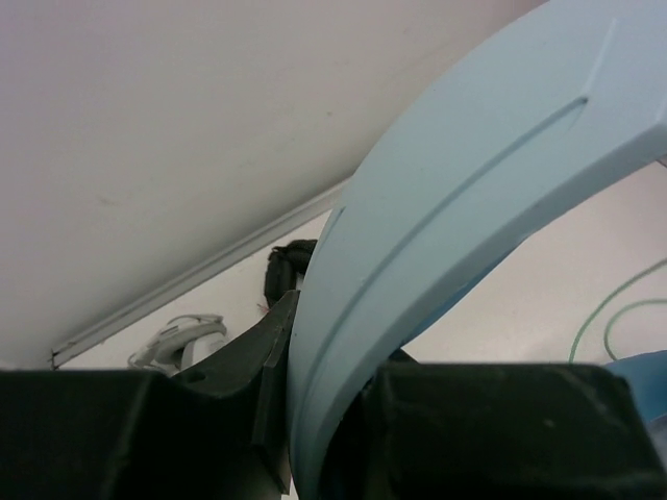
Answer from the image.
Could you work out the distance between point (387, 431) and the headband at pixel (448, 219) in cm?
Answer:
3.9
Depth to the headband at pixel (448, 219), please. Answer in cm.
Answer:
6.2
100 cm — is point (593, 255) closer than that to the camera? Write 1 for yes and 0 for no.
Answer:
1
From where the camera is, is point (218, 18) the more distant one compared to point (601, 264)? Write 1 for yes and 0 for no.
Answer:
0
